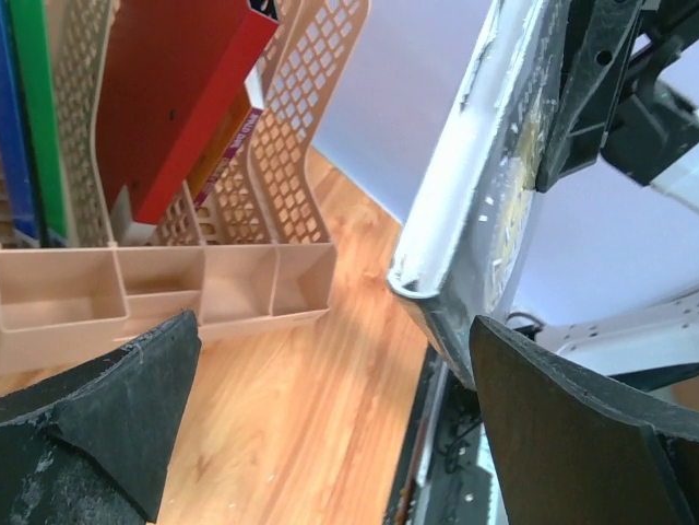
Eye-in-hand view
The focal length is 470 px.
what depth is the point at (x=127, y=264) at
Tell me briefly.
Estimated at 405 mm.
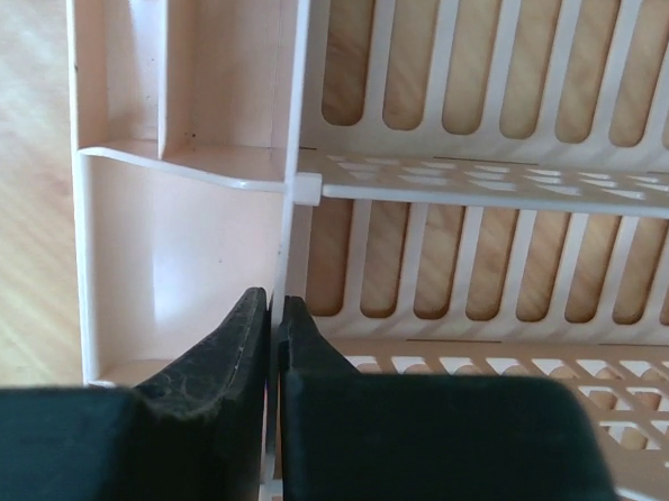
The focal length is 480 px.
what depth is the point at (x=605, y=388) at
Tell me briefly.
Estimated at 203 mm.
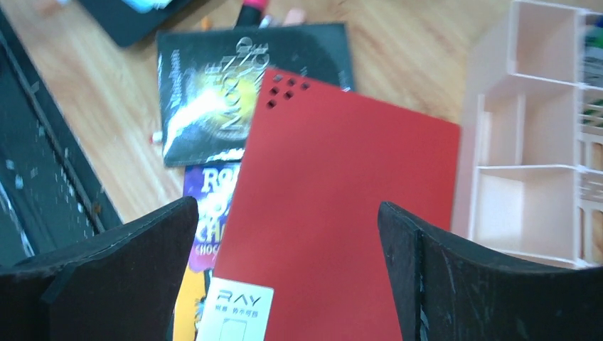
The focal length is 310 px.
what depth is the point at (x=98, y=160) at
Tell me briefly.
Estimated at 353 mm.
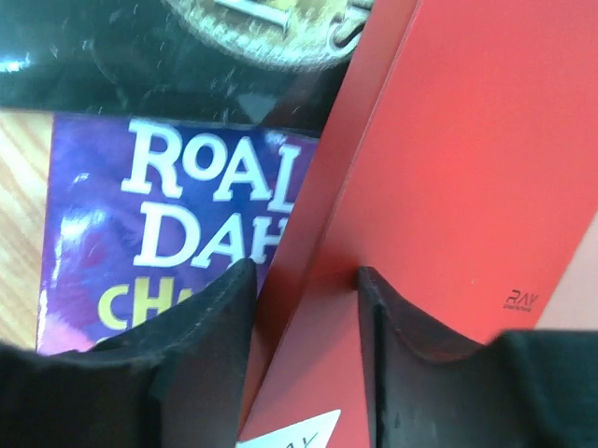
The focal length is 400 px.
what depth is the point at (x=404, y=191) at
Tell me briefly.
Estimated at 147 mm.
